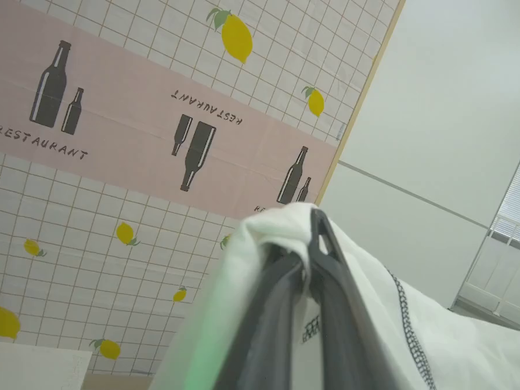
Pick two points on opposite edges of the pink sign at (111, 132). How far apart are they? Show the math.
True span ≈ 30.2 cm
Opposite edges: (97, 179), (136, 55)
Span in the image = sqrt((136 - 97)^2 + (179 - 55)^2) = 130 px
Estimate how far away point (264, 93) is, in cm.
74.9
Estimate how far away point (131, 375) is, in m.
0.820
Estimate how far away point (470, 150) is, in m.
1.123
